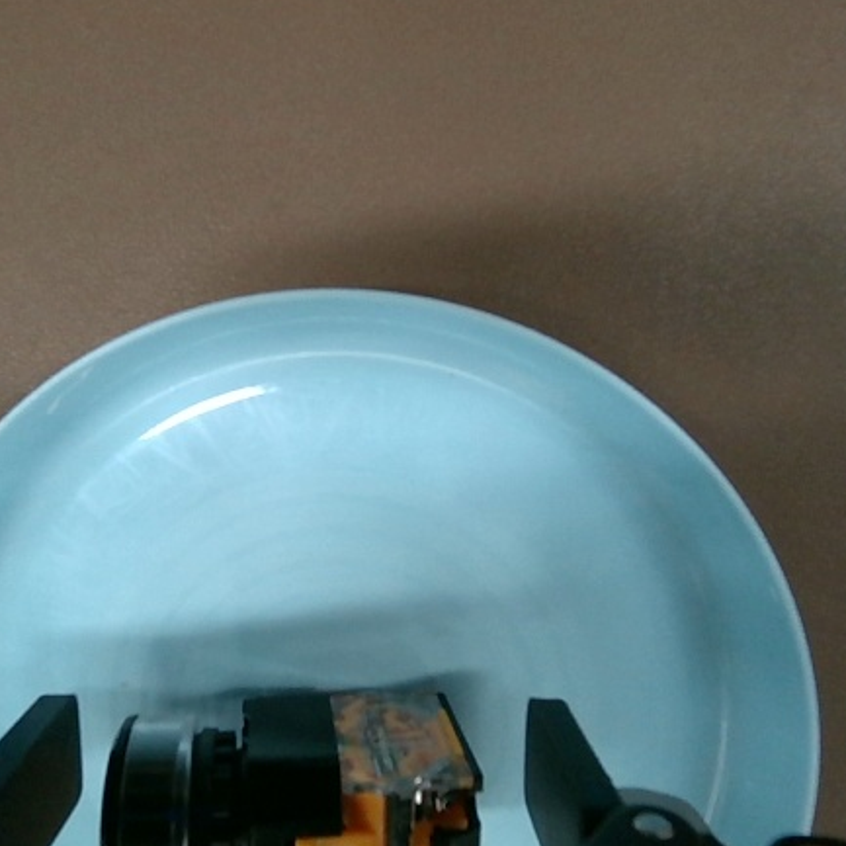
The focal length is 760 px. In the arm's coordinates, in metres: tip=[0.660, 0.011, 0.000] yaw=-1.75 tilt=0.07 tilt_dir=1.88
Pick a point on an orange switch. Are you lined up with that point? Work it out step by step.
Orange switch: pixel (305, 798)
Spot straight below the gripper: (302, 740)
Error right in the image ~ 0.004 m
Error up in the image ~ 0.004 m
Image right, in the arm's axes = (cos(yaw), sin(yaw)) = (cos(-1.75), sin(-1.75)) = (-0.178, -0.984)
Image up, in the arm's axes = (-sin(yaw), cos(yaw)) = (0.984, -0.178)
Move = error right * image right + error up * image up = 0.004 * (-0.178, -0.984) + 0.004 * (0.984, -0.178) = (0.003, -0.005) m
New position = tip + move = (0.660, 0.011) + (0.003, -0.005) = (0.663, 0.006) m
Length of the move = sqrt(0.003**2 + (-0.005)**2) = 0.006 m
Lined up (within 0.02 m)? 0.006 < 0.02, so yes
